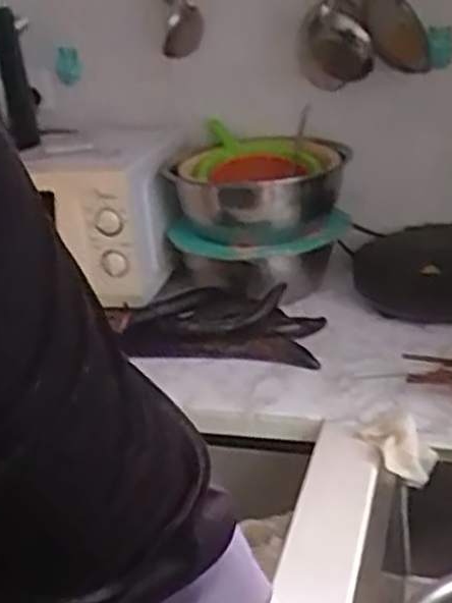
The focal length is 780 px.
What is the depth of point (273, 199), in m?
1.359
